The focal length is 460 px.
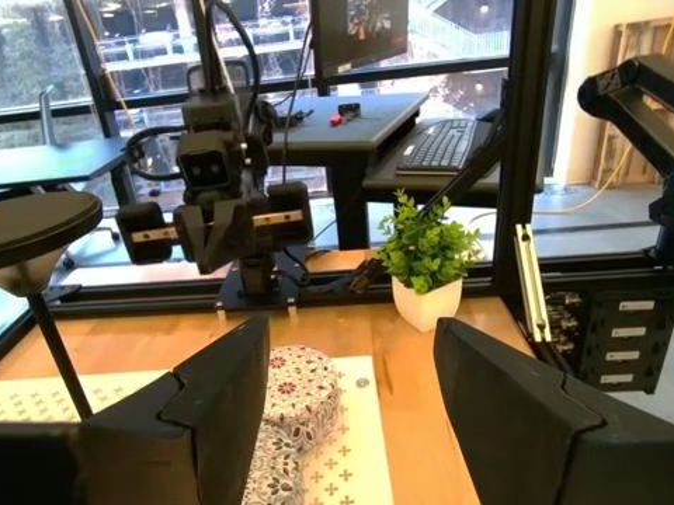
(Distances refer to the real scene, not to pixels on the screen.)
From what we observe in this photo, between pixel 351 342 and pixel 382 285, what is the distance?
0.112 metres

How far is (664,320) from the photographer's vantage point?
2.217 feet

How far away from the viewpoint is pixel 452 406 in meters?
0.096

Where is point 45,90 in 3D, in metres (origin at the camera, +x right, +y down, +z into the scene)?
(-1.922, -1.070, 2.865)

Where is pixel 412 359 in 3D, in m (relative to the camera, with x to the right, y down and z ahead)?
(0.092, 0.133, 0.568)

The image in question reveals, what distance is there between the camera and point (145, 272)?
803 millimetres

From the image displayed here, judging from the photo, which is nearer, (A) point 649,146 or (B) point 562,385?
(B) point 562,385

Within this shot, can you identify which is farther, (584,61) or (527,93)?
(584,61)

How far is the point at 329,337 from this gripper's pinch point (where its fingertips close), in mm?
517

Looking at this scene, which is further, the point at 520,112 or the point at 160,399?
the point at 520,112

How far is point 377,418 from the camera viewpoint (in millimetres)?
288

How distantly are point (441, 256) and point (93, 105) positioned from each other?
11.038ft

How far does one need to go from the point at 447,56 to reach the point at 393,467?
326.0cm

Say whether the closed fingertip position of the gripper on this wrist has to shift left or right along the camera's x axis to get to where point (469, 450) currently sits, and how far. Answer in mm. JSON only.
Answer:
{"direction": "right", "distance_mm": 22}

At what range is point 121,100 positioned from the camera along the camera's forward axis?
3160 mm

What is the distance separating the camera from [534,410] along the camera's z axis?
0.068 metres

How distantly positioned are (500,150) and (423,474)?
39.1 cm

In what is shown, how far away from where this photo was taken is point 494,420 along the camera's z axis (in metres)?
0.079

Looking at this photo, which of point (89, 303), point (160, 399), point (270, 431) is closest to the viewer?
point (160, 399)

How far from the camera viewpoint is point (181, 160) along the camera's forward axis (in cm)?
42.5

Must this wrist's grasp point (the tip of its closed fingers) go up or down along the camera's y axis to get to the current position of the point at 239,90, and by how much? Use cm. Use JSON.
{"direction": "up", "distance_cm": 20.1}

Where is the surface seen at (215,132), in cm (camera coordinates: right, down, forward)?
(-11.9, -11.7, 43.8)

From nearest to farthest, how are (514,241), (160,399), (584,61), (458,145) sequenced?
(160,399) → (514,241) → (458,145) → (584,61)

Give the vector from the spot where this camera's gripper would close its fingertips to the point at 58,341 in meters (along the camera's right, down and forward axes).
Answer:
(-0.126, 0.019, 0.081)

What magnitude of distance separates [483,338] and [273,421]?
7.04 inches

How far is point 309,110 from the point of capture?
1.317 meters

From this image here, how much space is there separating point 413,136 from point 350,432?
1.023 m
